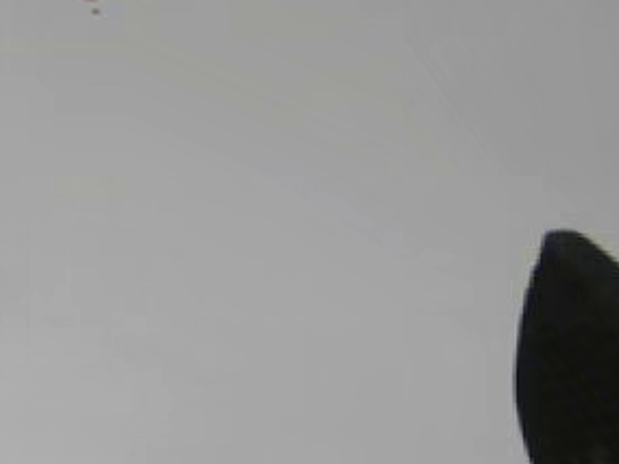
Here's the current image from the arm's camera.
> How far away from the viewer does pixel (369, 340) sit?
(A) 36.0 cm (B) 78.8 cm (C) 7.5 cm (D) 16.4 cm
A
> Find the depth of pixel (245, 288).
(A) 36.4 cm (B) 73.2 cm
A
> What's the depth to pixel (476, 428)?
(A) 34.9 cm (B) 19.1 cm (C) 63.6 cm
A
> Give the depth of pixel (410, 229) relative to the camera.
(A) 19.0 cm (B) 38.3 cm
B
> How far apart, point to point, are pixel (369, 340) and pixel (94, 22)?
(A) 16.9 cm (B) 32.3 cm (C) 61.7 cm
A
